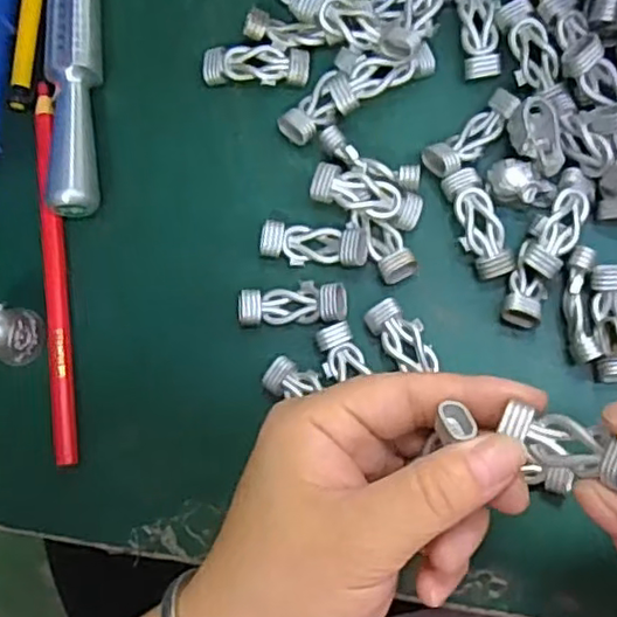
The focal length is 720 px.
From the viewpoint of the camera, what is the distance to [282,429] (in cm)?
22.8

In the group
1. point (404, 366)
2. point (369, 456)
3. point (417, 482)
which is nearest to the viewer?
point (417, 482)

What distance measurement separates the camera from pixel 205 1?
0.33 meters

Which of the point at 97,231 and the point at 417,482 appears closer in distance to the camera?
the point at 417,482

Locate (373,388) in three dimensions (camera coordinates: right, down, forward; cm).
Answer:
(2.0, 2.5, 22.7)

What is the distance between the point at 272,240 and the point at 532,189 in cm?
10.7

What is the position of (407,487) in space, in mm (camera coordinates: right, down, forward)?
(28, 51, 204)

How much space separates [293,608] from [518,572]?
118 millimetres

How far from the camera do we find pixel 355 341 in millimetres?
299

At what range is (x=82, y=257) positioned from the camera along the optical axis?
32.1 centimetres

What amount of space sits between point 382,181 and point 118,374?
0.454 feet

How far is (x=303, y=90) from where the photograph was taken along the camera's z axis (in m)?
0.32

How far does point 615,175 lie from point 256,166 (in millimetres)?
146

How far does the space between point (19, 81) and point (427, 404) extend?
0.774 ft

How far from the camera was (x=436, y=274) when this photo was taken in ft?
0.99

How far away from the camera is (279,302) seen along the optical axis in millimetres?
306

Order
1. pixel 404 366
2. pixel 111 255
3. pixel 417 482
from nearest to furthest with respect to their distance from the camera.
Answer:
pixel 417 482 → pixel 404 366 → pixel 111 255

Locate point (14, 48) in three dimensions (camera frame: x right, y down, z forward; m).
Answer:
(-0.133, -0.117, 0.331)

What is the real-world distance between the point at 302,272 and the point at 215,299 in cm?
3.9

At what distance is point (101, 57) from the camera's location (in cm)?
32.6

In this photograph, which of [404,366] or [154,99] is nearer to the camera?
[404,366]

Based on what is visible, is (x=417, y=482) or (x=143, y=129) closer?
(x=417, y=482)

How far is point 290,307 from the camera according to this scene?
305 mm
